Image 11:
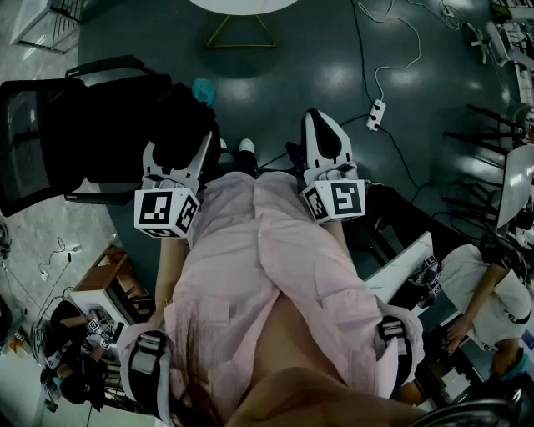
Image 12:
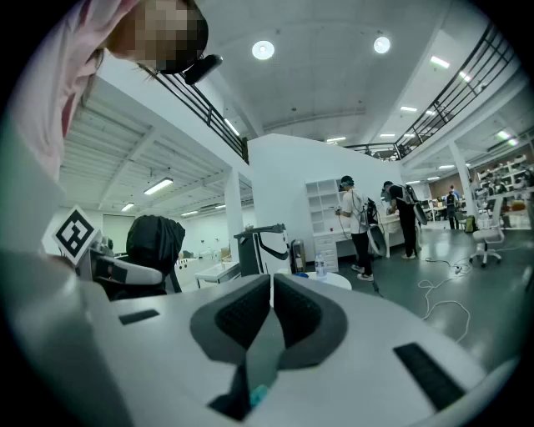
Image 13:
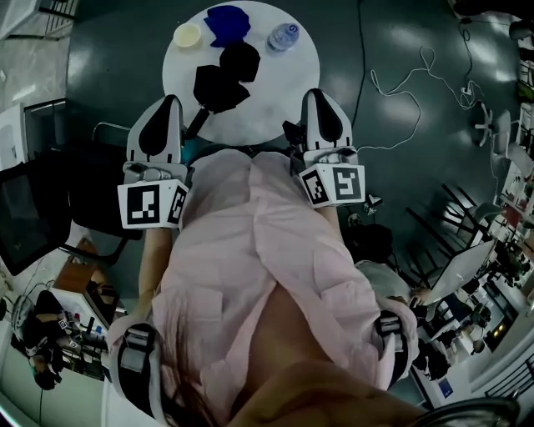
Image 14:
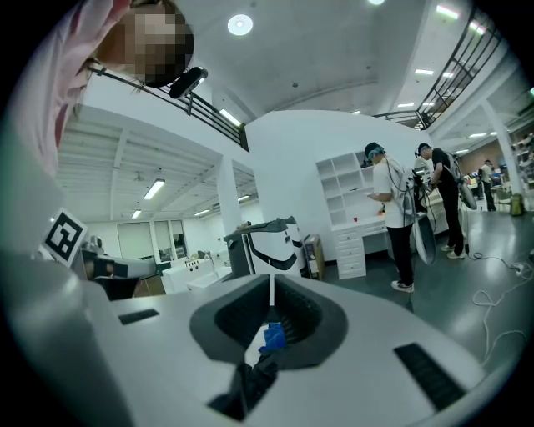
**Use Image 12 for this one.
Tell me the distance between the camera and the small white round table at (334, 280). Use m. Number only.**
0.73

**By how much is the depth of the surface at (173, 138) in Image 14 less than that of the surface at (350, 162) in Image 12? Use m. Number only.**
1.40

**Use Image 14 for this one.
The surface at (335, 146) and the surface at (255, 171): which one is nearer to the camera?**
surface at (335, 146)

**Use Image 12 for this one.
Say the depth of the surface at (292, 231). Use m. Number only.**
2.92

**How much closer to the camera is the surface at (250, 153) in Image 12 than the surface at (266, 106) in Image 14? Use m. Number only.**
1.18

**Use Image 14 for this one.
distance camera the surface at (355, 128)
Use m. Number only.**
1.85

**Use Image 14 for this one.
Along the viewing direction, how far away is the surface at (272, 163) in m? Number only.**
2.60

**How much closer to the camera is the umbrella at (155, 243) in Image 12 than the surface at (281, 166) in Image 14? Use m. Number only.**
2.36

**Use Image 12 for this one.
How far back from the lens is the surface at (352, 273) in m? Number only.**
1.87

